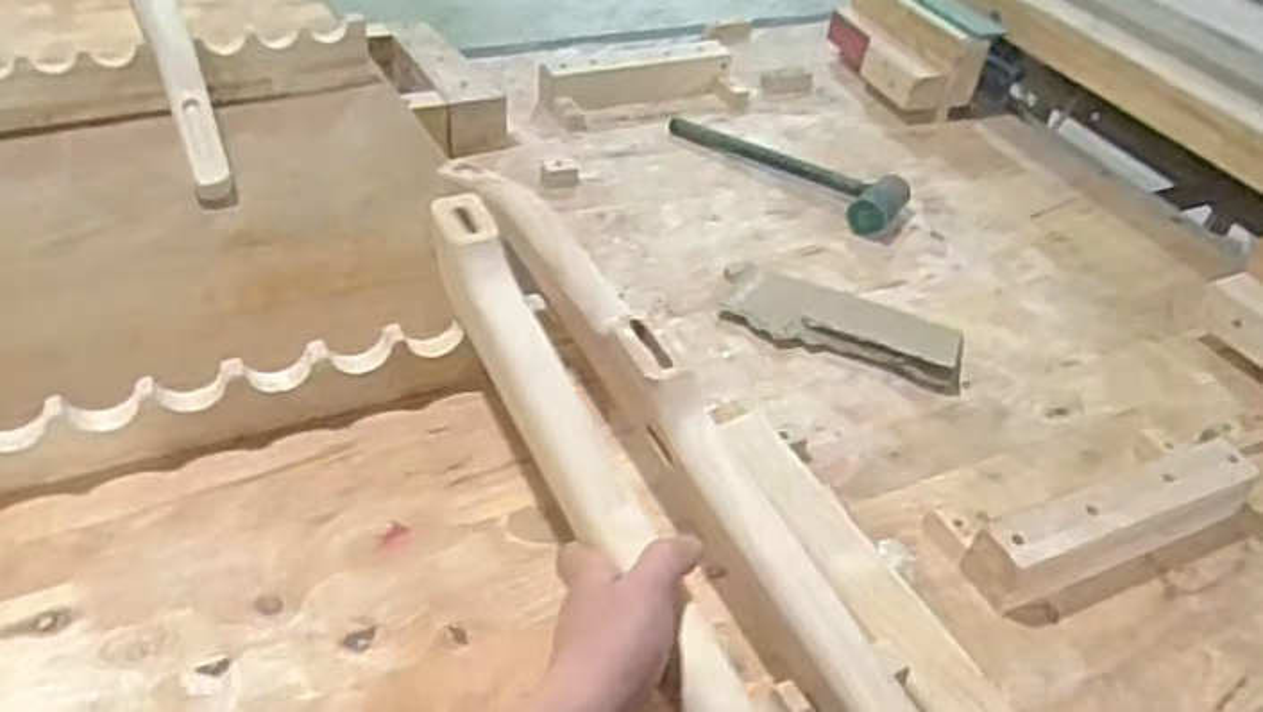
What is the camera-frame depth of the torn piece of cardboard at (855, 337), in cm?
109.1
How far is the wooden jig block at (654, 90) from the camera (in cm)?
143.0
